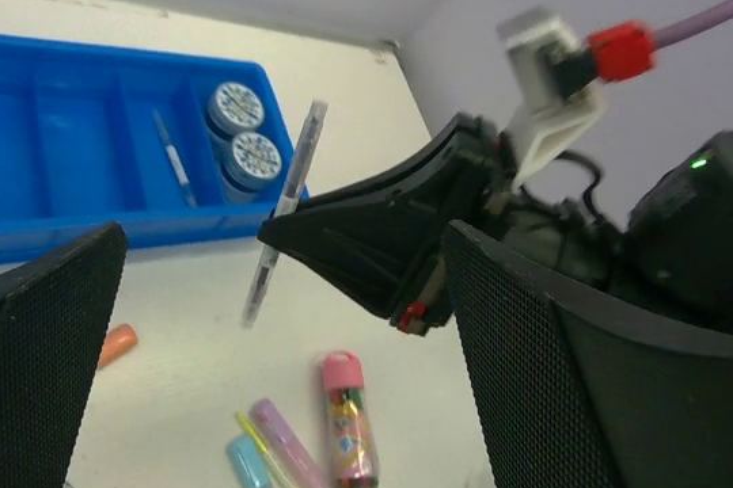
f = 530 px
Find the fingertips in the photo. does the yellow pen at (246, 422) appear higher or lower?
The yellow pen at (246, 422) is lower in the photo.
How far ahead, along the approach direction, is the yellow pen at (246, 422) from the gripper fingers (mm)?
I'd say 80 millimeters.
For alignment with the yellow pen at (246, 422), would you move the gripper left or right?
Pretty sure it's left.
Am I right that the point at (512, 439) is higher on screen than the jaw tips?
No.
